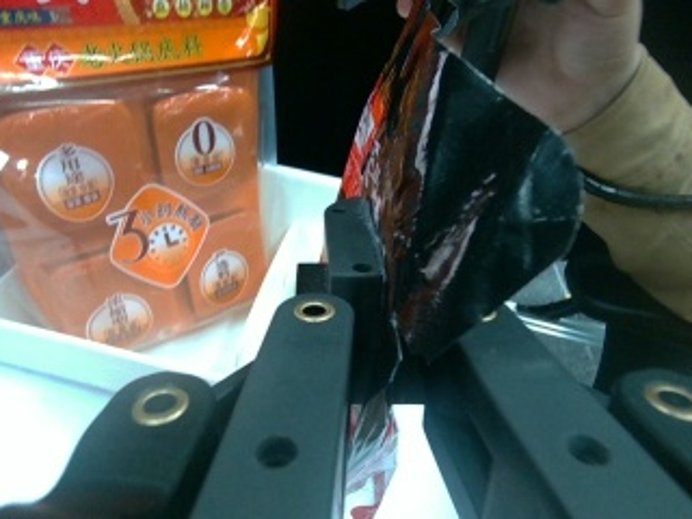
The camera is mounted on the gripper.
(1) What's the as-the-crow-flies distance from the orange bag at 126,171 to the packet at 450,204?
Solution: 209 millimeters or so.
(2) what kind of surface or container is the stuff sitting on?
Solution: The orange package sits in a white tray or box, with a bright white surface below it.
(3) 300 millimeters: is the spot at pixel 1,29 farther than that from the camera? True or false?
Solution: False.
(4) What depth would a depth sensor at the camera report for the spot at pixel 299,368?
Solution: Close to 64 millimeters.
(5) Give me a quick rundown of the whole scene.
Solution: Black gripper fingers are closed around a shiny dark and red packet in the middle of the view. An orange package with Chinese labels sits in a white container on the left. A person's hand and tan sleeve are at the upper right.
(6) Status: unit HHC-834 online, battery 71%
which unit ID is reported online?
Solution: HHC-834
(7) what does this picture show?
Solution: A wrist or handheld camera view of a black gripper on a dark, shiny packet, with an orange food package to the left and a person's hand to the right.
